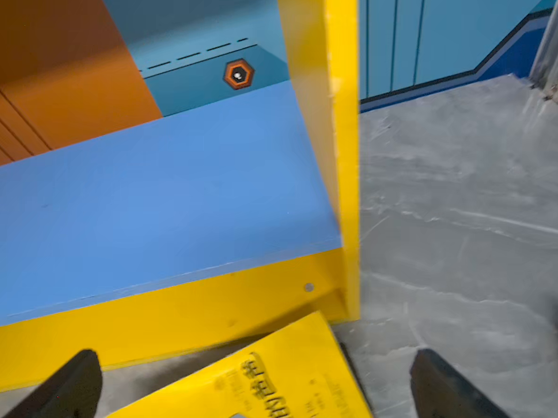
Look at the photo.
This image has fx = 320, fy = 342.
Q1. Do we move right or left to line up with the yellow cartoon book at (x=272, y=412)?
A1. Right

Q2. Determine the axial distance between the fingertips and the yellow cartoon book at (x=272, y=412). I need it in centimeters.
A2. About 8.8 cm

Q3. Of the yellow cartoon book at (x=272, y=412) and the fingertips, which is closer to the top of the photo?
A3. The fingertips

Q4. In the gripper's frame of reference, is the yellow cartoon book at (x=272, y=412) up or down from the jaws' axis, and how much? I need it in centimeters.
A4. 17.8 cm down

